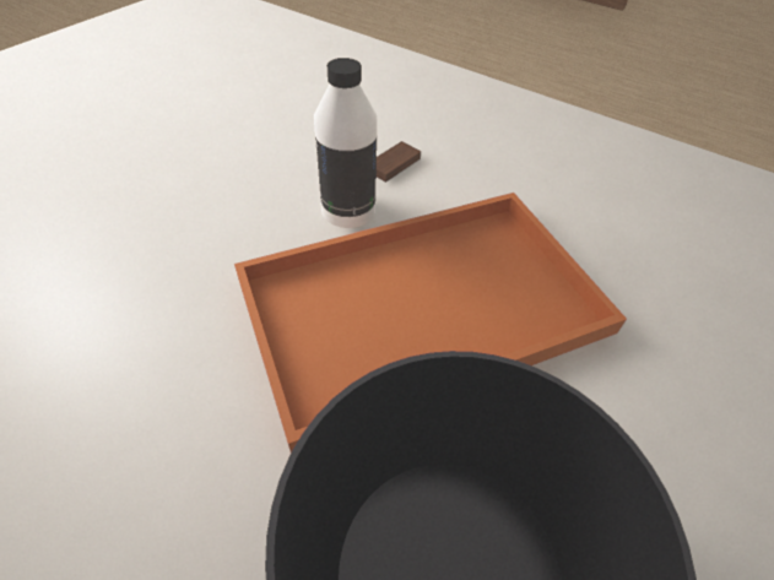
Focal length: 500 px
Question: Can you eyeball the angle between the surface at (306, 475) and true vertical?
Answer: About 7 deg

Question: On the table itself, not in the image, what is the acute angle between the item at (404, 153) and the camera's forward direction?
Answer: About 39 deg

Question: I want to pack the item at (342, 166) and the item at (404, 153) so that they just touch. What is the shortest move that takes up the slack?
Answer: About 1.4 inches

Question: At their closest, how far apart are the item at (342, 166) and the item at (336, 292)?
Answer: About 1.2 inches

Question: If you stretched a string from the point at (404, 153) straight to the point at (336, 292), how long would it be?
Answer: About 8.8 inches

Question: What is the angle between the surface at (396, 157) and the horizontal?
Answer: About 1 deg

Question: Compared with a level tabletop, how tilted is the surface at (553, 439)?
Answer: About 78 deg

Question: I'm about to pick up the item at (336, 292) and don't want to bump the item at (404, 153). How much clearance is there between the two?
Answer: About 3.5 inches

